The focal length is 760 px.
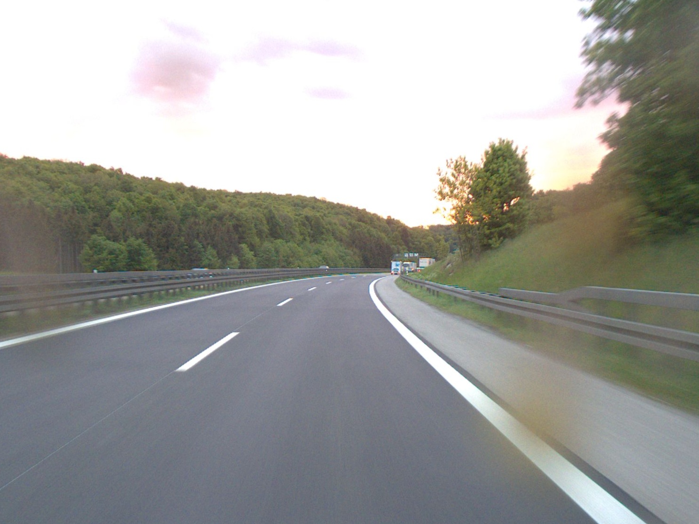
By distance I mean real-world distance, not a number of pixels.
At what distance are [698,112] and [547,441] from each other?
2094 cm

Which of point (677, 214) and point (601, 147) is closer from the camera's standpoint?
point (677, 214)

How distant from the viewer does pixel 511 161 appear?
58.9 metres

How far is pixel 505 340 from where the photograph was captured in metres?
16.3

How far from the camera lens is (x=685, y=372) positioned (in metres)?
9.55

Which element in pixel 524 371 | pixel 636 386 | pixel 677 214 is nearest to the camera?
pixel 636 386

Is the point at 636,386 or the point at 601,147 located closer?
the point at 636,386

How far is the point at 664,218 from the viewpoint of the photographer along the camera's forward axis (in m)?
23.9

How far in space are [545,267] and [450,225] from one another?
2838 centimetres

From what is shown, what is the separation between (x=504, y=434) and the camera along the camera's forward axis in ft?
23.3

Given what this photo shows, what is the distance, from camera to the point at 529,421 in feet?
25.3

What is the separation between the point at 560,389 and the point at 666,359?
209 centimetres

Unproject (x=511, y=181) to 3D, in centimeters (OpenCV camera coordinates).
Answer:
(1237, -584, 5806)

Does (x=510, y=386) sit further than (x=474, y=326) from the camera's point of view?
No

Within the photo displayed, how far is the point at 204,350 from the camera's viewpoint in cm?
1370

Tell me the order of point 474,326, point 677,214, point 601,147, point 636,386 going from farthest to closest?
point 601,147 > point 677,214 > point 474,326 > point 636,386

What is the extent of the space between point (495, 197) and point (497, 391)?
49667 millimetres

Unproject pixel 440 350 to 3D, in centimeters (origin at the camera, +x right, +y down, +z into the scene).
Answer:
(171, 159, 1425)

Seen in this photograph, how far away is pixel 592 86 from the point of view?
2752cm

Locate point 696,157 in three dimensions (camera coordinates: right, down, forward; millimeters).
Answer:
(10277, -2966, 22615)

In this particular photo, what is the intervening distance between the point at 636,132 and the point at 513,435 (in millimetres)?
19490

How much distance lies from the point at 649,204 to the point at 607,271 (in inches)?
128

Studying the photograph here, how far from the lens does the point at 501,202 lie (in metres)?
58.1
